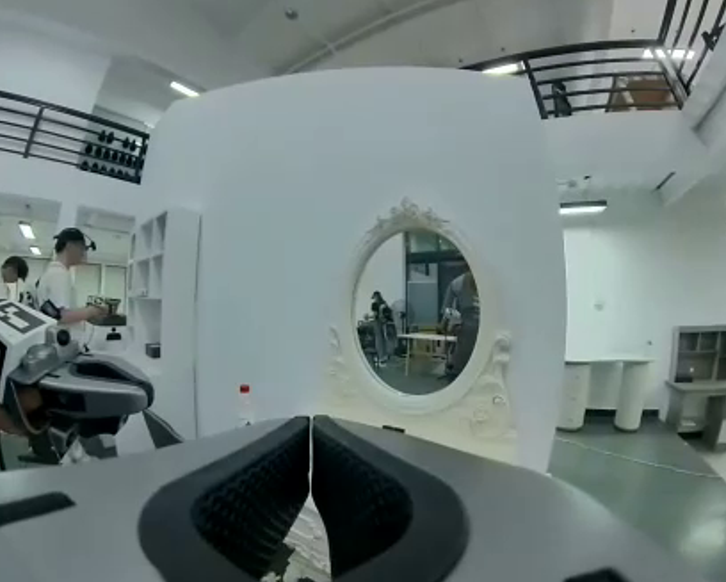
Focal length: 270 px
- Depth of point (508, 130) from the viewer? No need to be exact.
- 77 cm
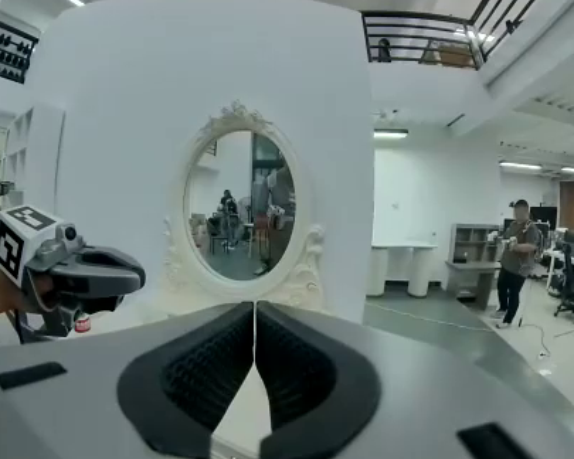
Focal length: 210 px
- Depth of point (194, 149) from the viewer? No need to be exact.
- 71 cm
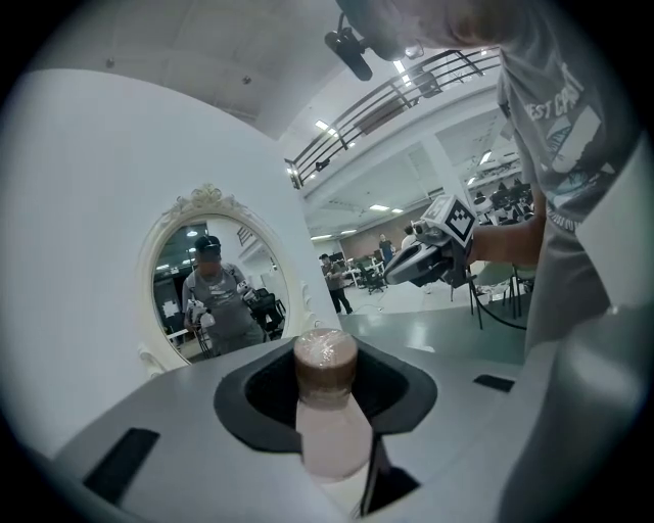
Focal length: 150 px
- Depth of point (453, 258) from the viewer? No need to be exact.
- 23 cm
